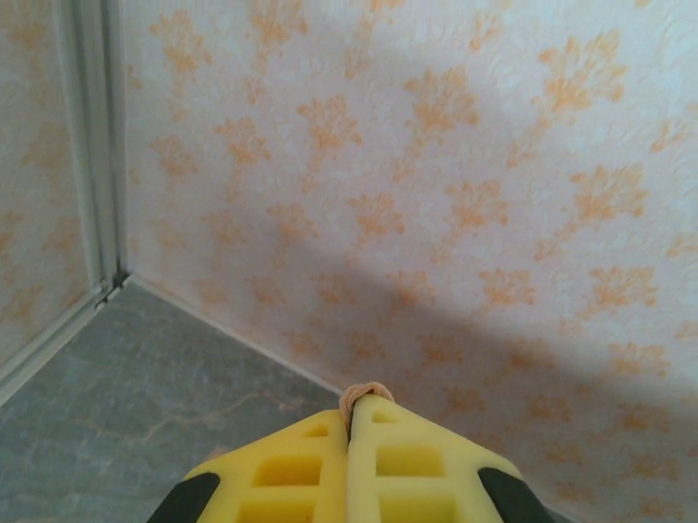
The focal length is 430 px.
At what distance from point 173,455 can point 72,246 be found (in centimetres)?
27.8

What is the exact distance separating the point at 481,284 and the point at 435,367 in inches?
5.81

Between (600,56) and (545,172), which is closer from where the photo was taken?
(600,56)

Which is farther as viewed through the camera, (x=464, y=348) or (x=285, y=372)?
(x=285, y=372)

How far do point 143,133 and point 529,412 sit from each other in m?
0.54

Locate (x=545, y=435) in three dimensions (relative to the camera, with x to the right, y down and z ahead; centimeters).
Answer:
(25.0, 21.4, 52.6)

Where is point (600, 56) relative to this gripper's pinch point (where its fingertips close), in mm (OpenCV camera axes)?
(160, -165, 174)

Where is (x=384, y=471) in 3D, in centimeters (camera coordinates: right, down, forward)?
(0.7, 3.5, 7.2)

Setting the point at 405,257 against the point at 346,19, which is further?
the point at 405,257

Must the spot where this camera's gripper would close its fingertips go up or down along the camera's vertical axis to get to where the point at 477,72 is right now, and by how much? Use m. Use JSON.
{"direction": "up", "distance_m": 0.168}

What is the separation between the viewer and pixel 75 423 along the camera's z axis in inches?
18.26

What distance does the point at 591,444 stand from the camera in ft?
1.66

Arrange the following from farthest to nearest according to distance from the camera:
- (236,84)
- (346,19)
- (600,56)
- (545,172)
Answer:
(236,84)
(545,172)
(346,19)
(600,56)

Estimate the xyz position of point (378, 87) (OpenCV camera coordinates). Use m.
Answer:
(0.027, -0.135, 0.329)

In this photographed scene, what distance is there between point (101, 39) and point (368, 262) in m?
0.31

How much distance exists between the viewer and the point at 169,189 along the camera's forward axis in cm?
48.3

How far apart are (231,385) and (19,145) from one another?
1.136 feet

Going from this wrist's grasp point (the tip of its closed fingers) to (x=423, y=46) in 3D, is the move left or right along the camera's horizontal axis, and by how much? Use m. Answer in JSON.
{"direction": "right", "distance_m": 0.055}

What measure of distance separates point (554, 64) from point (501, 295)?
0.21 m

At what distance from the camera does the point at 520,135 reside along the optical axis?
31.5cm

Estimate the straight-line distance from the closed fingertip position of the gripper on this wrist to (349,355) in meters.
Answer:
0.47

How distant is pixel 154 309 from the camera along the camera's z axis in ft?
1.90

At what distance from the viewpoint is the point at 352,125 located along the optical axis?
1.171ft

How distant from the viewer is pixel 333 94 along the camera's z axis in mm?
345

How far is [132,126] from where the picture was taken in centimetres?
44.1

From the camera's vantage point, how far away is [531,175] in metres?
0.33

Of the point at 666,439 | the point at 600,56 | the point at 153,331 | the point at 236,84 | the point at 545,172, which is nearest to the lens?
the point at 600,56
